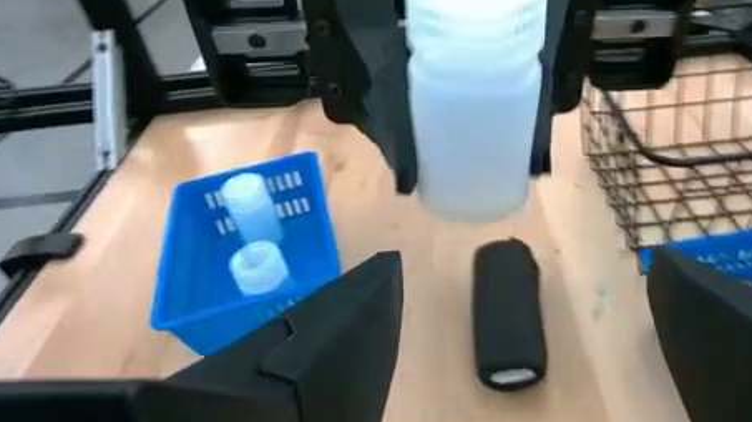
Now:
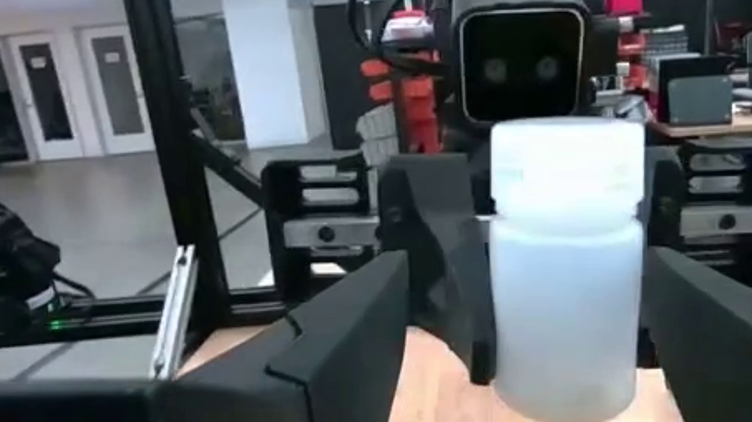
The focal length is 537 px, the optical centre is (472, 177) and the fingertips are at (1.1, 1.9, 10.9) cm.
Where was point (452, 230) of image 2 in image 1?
[377, 50]
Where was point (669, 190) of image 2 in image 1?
[584, 4]
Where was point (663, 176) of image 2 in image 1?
out of view
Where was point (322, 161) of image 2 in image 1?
out of view
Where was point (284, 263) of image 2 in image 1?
[219, 68]
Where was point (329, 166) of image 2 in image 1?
out of view
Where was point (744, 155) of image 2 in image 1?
out of view
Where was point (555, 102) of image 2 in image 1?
out of view
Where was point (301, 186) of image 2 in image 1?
out of view
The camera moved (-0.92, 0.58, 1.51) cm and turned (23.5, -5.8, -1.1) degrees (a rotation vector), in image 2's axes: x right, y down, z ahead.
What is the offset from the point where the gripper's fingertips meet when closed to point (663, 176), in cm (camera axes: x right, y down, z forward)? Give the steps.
Same point in image 1: out of view, so can't triangulate
Depth ≈ 17.3 cm
Right of the camera = (x - centre x) × depth / focal length = (663 - 472) × 17.3 / 537 = 6.2 cm
Down from the camera = (y - centre y) × depth / focal length = (176 - 177) × 17.3 / 537 = 0.0 cm
From the fingertips = (right, down, depth) - fingertips = (6.2, 0.0, 17.3) - (1.1, 1.9, 10.9) = (5.1, -1.9, 6.4) cm
Between the fingers? no
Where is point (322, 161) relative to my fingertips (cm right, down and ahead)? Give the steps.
Same point in image 1: out of view, so can't triangulate
Depth ≈ 18.1 cm
Right of the camera = (x - centre x) × depth / focal length = (322 - 472) × 18.1 / 537 = -5.1 cm
Down from the camera = (y - centre y) × depth / focal length = (161 - 177) × 18.1 / 537 = -0.5 cm
From the fingertips = (right, down, depth) - fingertips = (-5.1, -0.5, 18.1) - (1.1, 1.9, 10.9) = (-6.2, -2.4, 7.2) cm
Between the fingers? no
